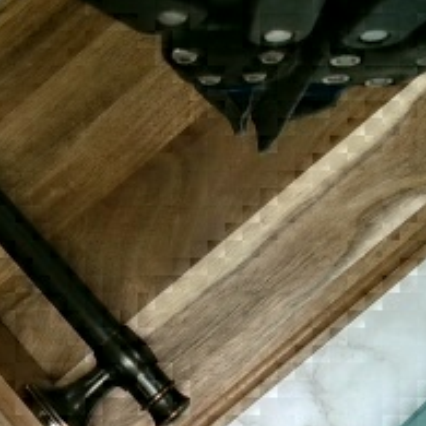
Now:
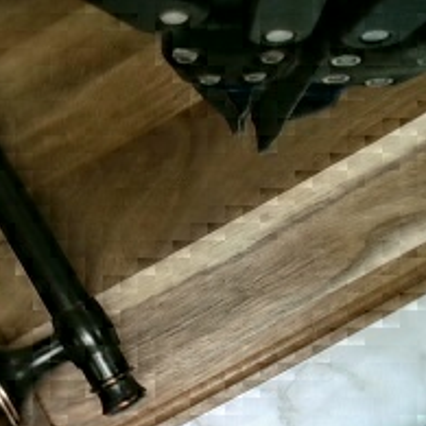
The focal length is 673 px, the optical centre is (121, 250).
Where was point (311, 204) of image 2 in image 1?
[301, 202]
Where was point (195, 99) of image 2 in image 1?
[179, 129]
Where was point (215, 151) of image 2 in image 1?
[206, 173]
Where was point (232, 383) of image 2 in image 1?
[264, 378]
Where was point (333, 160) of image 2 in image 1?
[314, 159]
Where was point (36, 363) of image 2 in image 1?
[88, 394]
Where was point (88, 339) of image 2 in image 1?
[129, 363]
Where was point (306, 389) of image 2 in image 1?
[332, 370]
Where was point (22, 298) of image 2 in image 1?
[59, 339]
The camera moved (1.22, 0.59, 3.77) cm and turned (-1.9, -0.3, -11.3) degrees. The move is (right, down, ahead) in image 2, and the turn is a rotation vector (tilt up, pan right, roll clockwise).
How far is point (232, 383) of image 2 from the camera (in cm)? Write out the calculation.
Match in image 1: (264, 378)
Lens distortion: small
Without the rotation = (264, 378) rotated by (1.9, 0.3, 11.3) degrees = (241, 381)
Parallax in x = 241 - 232 = 9 px, too small to triangulate
Depth by eye ≈ 39.5 cm
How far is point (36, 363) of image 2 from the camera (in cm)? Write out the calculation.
Match in image 1: (88, 394)
Lens distortion: small
Without the rotation = (88, 394) rotated by (1.9, 0.3, 11.3) degrees = (67, 362)
Parallax in x = 67 - 36 = 31 px
Pixels from centre = 67 - 121 = -54 px
Depth = (focal length · move right - pixels from centre · move ahead) / parallax = (673 · 1.22 - (-54) · 3.77) / 31 = (821.06 - (-203.58)) / 31 = 1024.64 / 31 = 33.1 cm
